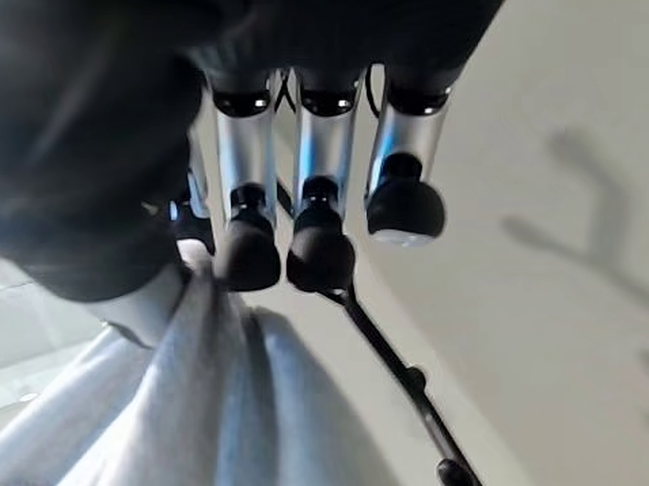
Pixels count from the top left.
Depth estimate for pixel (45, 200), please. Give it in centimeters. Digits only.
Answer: 6.9
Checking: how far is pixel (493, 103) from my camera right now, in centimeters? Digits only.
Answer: 50.9
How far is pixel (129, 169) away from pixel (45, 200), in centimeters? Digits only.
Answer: 1.5
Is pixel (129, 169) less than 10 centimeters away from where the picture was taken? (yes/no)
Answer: Yes.
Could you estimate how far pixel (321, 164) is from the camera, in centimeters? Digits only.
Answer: 13.9
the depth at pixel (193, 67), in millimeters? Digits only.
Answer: 67
